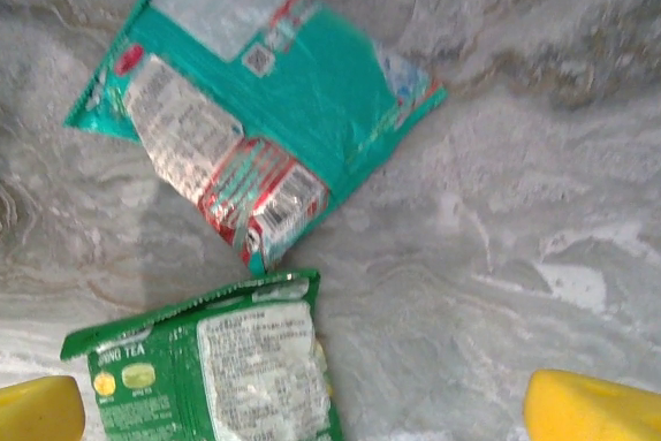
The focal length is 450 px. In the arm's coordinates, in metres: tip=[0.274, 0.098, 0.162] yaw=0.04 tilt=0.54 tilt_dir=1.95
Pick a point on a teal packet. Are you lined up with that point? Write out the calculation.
Teal packet: pixel (260, 103)
Going straight down, the gripper lands at: (357, 309)
Gap right in the picture ≈ -0.038 m
Gap up in the picture ≈ 0.100 m
Picture right, in the arm's axes = (cos(yaw), sin(yaw)) = (cos(0.04), sin(0.04)) = (0.999, 0.040)
Picture up, in the arm's axes = (-sin(yaw), cos(yaw)) = (-0.040, 0.999)
Move = gap right · picture right + gap up · picture up = -0.038 · (0.999, 0.040) + 0.100 · (-0.040, 0.999) = (-0.042, 0.098) m
New position = tip + move = (0.274, 0.098) + (-0.042, 0.098) = (0.232, 0.196) m
Length of the move = √((-0.042)² + 0.098²) = 0.107 m
Lined up (within 0.02 m)? 0.107 ≥ 0.02, so no
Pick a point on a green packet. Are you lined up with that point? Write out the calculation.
Green packet: pixel (212, 386)
Going straight down, the gripper lands at: (357, 309)
Gap right in the picture ≈ -0.064 m
Gap up in the picture ≈ -0.030 m
Picture right, in the arm's axes = (cos(yaw), sin(yaw)) = (cos(0.04), sin(0.04)) = (0.999, 0.040)
Picture up, in the arm's axes = (-sin(yaw), cos(yaw)) = (-0.040, 0.999)
Move = gap right · picture right + gap up · picture up = -0.064 · (0.999, 0.040) + (-0.030) · (-0.040, 0.999) = (-0.063, -0.033) m
New position = tip + move = (0.274, 0.098) + (-0.063, -0.033) = (0.211, 0.065) m
Length of the move = √((-0.063)² + (-0.033)²) = 0.071 m
Lined up (within 0.02 m)? 0.071 ≥ 0.02, so no
